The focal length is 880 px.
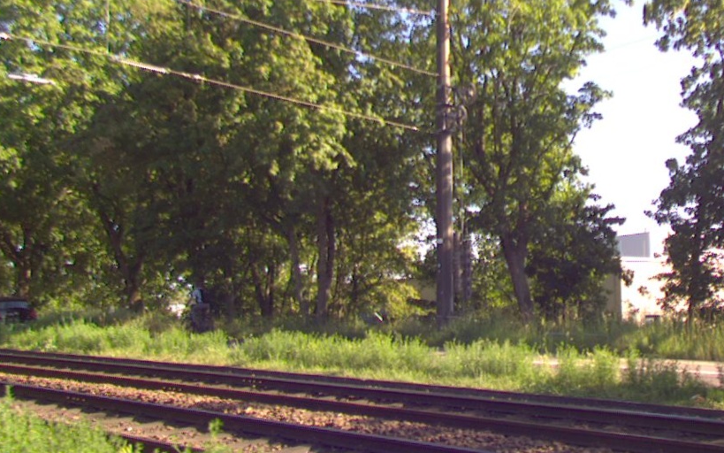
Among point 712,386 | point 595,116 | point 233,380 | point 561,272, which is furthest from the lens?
point 561,272

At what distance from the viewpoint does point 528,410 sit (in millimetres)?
10409

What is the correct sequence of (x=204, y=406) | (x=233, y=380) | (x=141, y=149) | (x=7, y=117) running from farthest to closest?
(x=7, y=117) > (x=141, y=149) > (x=233, y=380) > (x=204, y=406)

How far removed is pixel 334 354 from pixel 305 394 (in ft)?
7.43

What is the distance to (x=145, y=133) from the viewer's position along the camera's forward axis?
2646cm

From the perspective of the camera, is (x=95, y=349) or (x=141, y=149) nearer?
(x=95, y=349)

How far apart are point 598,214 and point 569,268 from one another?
2.12 metres

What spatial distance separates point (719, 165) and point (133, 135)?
16728 millimetres

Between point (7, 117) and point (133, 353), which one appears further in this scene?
point (7, 117)

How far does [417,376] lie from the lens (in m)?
13.2

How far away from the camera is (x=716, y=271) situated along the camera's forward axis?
25.1 meters

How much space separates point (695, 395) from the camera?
1024 centimetres

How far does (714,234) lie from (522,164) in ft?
19.8

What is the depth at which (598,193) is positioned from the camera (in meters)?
28.8

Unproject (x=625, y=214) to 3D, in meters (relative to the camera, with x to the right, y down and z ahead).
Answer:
(8.68, -0.41, 28.29)

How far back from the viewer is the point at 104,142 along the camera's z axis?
2634cm

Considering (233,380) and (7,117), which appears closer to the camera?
(233,380)

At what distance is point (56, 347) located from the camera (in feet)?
72.0

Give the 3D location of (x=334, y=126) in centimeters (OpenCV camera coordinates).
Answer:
(-63, -246, 2302)

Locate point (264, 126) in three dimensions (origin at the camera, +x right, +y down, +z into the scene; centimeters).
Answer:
(-258, -264, 2478)

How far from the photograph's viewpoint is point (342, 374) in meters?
14.1

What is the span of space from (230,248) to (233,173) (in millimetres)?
4939

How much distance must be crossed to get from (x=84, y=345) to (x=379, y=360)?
31.3 feet
